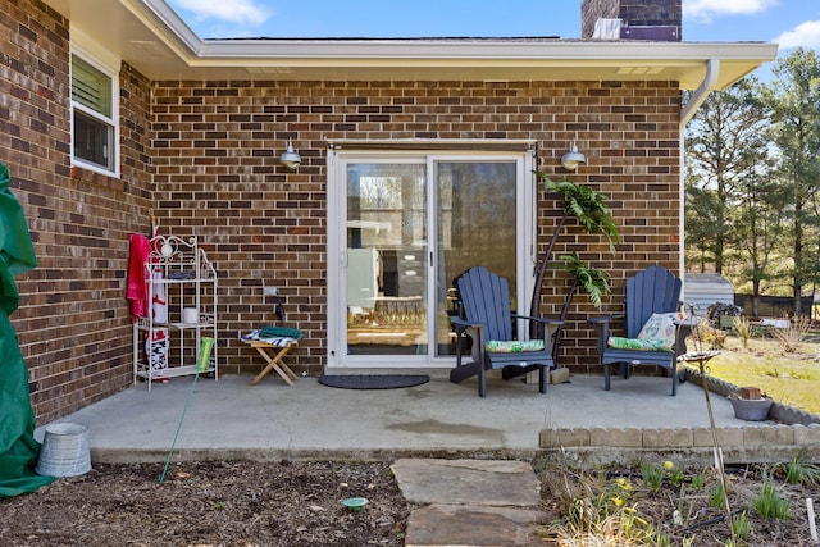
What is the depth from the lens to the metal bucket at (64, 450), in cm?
317.0
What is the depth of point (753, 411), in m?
3.90
